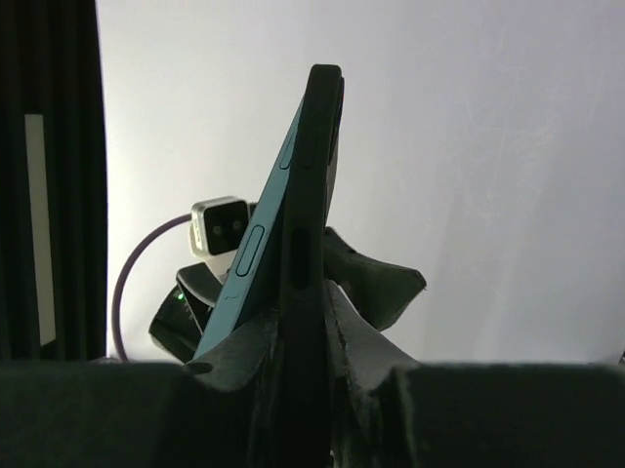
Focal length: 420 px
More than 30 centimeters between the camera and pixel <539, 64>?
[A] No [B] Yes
B
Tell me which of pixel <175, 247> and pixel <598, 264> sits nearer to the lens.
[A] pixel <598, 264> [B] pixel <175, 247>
A
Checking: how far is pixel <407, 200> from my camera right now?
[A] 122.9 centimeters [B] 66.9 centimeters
B
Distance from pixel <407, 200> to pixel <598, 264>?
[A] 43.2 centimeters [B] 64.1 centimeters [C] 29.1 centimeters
C
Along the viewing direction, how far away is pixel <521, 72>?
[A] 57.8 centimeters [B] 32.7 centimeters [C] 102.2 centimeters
A
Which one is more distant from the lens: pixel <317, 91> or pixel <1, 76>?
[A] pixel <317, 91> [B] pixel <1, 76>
B
